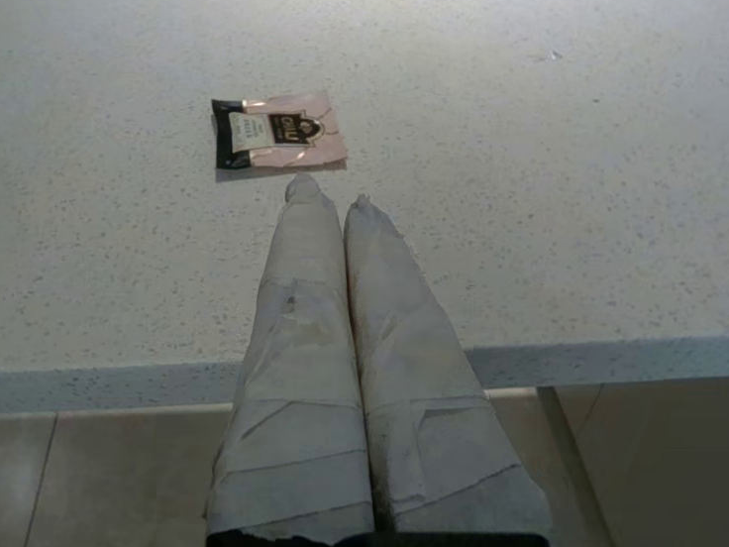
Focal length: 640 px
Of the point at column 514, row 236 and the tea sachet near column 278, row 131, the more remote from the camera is the tea sachet near column 278, row 131.
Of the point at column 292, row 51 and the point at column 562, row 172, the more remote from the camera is the point at column 292, row 51.
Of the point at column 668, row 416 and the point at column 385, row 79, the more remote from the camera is the point at column 668, row 416.
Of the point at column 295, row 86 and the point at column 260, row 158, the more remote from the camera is the point at column 295, row 86.
